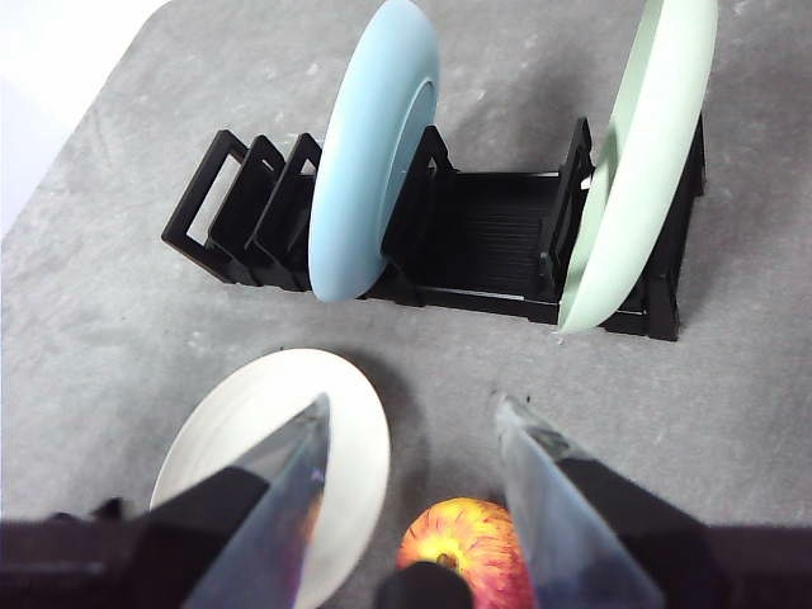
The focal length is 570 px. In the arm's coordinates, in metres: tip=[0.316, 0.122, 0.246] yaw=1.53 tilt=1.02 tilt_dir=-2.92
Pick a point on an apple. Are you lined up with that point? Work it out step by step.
Apple: pixel (463, 533)
Where the gripper would land if it went straight down: (575, 573)
Gap right in the picture ≈ -0.042 m
Gap up in the picture ≈ 0.010 m
Picture right, in the arm's axes = (cos(yaw), sin(yaw)) = (cos(1.53), sin(1.53)) = (0.041, 0.999)
Picture up, in the arm's axes = (-sin(yaw), cos(yaw)) = (-0.999, 0.041)
Move = gap right × picture right + gap up × picture up = -0.042 × (0.041, 0.999) + 0.010 × (-0.999, 0.041) = (-0.012, -0.042) m
New position = tip + move = (0.316, 0.122) + (-0.012, -0.042) = (0.304, 0.080) m
Distance to move = √((-0.012)² + (-0.042)²) = 0.044 m
Lined up (within 0.02 m)? 0.044 ≥ 0.02, so no
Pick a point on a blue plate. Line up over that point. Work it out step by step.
Blue plate: pixel (387, 95)
Where the gripper would land if it went straight down: (575, 573)
Gap right in the picture ≈ -0.037 m
Gap up in the picture ≈ 0.200 m
Picture right, in the arm's axes = (cos(yaw), sin(yaw)) = (cos(1.53), sin(1.53)) = (0.041, 0.999)
Picture up, in the arm's axes = (-sin(yaw), cos(yaw)) = (-0.999, 0.041)
Move = gap right × picture right + gap up × picture up = -0.037 × (0.041, 0.999) + 0.200 × (-0.999, 0.041) = (-0.201, -0.029) m
New position = tip + move = (0.316, 0.122) + (-0.201, -0.029) = (0.115, 0.093) m
Distance to move = √((-0.201)² + (-0.029)²) = 0.203 m
Lined up before the move (within 0.02 m)? 0.203 ≥ 0.02, so no
